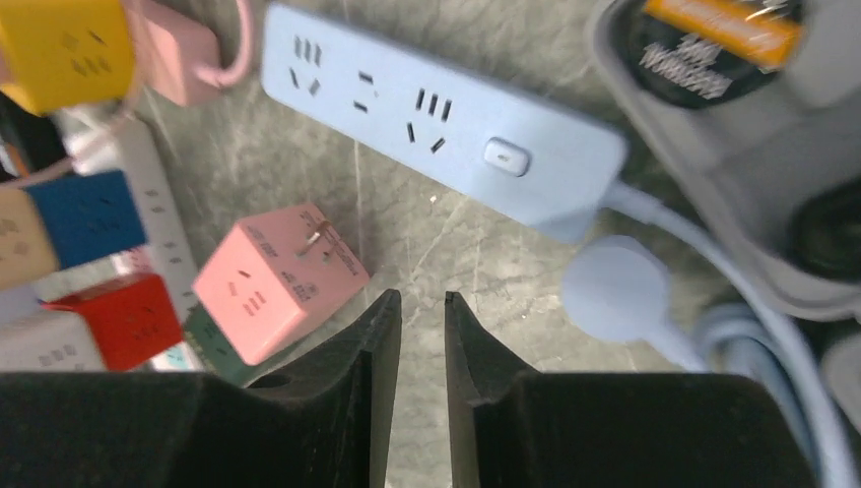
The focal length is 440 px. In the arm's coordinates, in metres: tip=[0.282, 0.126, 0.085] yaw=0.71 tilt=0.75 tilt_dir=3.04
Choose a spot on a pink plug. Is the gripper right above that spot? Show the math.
Pink plug: pixel (282, 275)
Where the gripper would land: (511, 237)
Gap right in the image ≈ -0.095 m
Gap up in the image ≈ -0.021 m
Image right, in the arm's axes = (cos(yaw), sin(yaw)) = (cos(0.71), sin(0.71)) = (0.758, 0.652)
Image up, in the arm's axes = (-sin(yaw), cos(yaw)) = (-0.652, 0.758)
Move = gap right · image right + gap up · image up = -0.095 · (0.758, 0.652) + (-0.021) · (-0.652, 0.758) = (-0.058, -0.078) m
Target = tip + move = (0.282, 0.126) + (-0.058, -0.078) = (0.224, 0.048) m
Distance to move = √((-0.058)² + (-0.078)²) = 0.097 m
Lined up (within 0.02 m)? 0.097 ≥ 0.02, so no
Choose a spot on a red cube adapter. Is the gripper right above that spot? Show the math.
Red cube adapter: pixel (124, 307)
Where the gripper would land: (511, 237)
Gap right in the image ≈ -0.267 m
Gap up in the image ≈ -0.083 m
Image right, in the arm's axes = (cos(yaw), sin(yaw)) = (cos(0.71), sin(0.71)) = (0.758, 0.652)
Image up, in the arm's axes = (-sin(yaw), cos(yaw)) = (-0.652, 0.758)
Move = gap right · image right + gap up · image up = -0.267 · (0.758, 0.652) + (-0.083) · (-0.652, 0.758) = (-0.148, -0.237) m
Target = tip + move = (0.282, 0.126) + (-0.148, -0.237) = (0.134, -0.111) m
Distance to move = √((-0.148)² + (-0.237)²) = 0.279 m
Lined up (within 0.02 m)? 0.279 ≥ 0.02, so no
